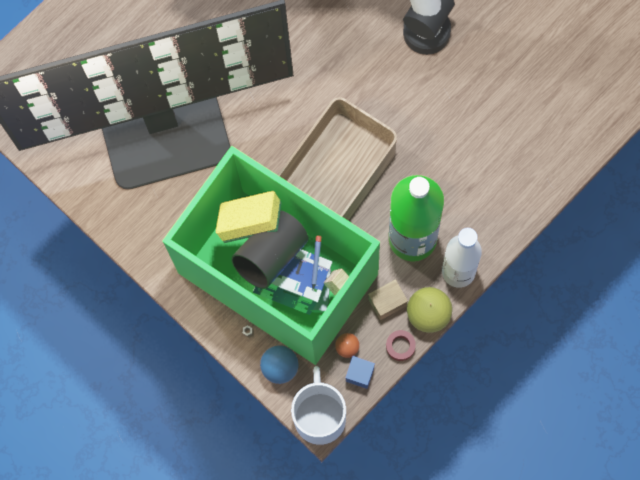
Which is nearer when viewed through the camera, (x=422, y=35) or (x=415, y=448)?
(x=422, y=35)

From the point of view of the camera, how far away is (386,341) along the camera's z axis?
8.603 feet

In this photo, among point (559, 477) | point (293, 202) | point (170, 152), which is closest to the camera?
point (293, 202)

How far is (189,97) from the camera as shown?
260.3cm

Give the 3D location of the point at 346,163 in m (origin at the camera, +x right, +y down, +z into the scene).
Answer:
(0.048, -0.140, 2.728)

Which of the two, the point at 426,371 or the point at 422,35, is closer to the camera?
the point at 422,35

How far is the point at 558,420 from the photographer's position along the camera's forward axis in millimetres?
3198

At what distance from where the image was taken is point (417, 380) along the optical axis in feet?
10.59

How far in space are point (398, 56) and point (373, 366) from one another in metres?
0.60

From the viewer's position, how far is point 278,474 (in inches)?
125.33

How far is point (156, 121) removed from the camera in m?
2.69

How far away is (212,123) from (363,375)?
0.55 m

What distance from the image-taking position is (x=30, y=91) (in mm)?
2393

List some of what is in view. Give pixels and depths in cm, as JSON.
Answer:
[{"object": "bottle", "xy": [415, 217], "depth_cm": 244.0}]

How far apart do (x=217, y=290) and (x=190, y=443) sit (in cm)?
72.9

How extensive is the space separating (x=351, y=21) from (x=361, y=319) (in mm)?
573

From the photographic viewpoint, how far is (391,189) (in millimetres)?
2716

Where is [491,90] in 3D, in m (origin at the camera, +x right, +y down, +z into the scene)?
(0.317, -0.277, 2.761)
